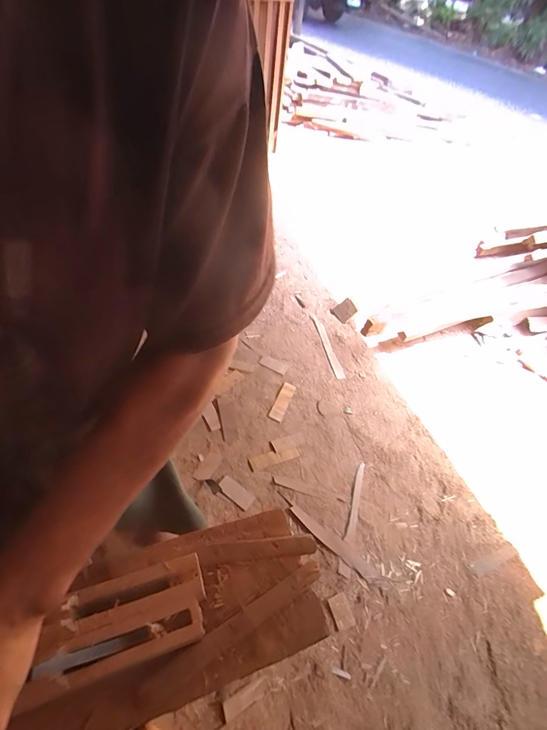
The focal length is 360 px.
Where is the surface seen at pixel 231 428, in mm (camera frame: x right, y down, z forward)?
(-164, 246, 1391)

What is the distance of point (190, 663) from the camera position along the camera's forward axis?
374 millimetres

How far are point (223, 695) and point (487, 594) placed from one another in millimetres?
775

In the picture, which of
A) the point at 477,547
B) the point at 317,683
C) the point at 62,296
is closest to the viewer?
the point at 62,296

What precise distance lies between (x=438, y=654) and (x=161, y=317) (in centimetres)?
119.7

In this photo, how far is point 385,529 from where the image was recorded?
1187mm

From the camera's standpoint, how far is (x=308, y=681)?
0.879 m

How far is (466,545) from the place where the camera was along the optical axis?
1135mm

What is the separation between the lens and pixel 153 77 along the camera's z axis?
0.148 meters

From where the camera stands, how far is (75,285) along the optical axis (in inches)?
7.56

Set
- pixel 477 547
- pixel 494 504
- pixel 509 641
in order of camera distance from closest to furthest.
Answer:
pixel 509 641
pixel 477 547
pixel 494 504

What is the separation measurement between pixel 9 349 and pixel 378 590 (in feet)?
3.906

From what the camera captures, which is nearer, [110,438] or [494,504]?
[110,438]

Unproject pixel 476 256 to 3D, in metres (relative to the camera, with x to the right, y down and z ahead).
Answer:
(1.203, -0.642, 2.136)

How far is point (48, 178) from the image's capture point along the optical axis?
0.151m

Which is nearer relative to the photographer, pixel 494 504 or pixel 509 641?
pixel 509 641

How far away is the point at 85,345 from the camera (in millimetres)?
220

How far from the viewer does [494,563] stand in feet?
3.583

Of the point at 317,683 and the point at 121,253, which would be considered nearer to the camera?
the point at 121,253

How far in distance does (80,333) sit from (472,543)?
1.322 m

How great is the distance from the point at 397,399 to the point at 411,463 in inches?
11.75

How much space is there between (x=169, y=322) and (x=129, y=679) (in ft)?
1.212

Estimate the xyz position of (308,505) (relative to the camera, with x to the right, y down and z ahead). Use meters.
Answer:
(0.118, 0.477, 1.219)
